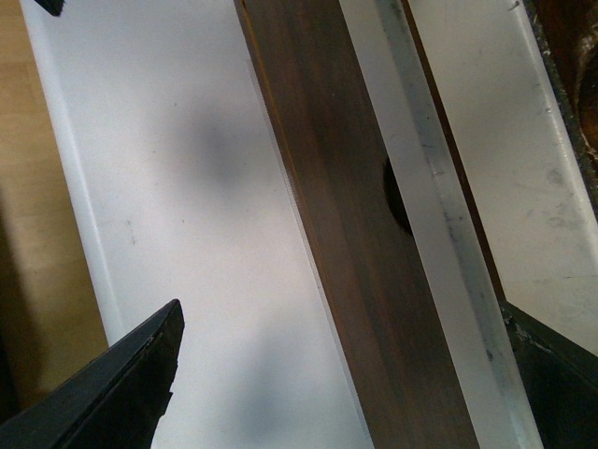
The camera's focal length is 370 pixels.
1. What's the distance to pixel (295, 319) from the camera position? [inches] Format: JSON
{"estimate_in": 9.4}
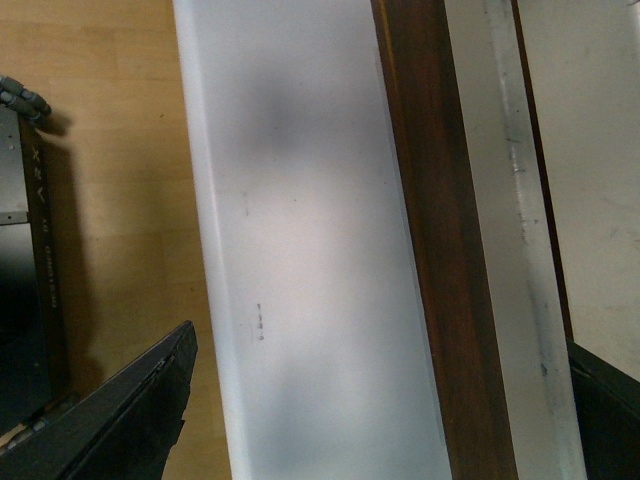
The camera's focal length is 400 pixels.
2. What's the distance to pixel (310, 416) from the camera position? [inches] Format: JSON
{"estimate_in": 9.2}
